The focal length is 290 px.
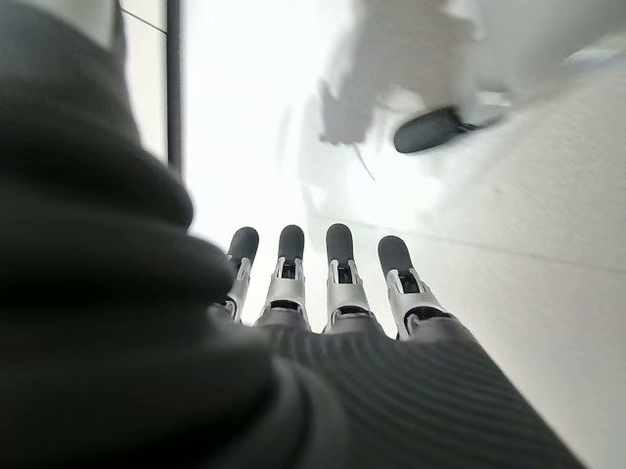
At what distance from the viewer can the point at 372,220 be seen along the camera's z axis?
0.578 metres

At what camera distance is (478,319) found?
55.4 centimetres

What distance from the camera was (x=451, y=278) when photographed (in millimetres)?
554

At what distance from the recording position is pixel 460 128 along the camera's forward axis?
479mm

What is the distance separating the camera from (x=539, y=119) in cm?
44.5

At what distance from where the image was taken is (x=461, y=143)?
492mm

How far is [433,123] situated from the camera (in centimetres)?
48.6

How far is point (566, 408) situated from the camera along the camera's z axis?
1.730 feet
